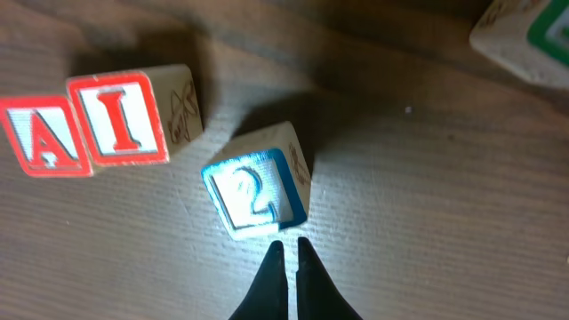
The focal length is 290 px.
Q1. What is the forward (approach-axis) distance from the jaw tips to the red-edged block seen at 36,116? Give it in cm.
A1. 2.1 cm

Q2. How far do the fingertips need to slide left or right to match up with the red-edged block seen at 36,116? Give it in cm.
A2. 8.3 cm left

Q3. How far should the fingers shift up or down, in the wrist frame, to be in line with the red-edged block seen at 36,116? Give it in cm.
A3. 4.4 cm up

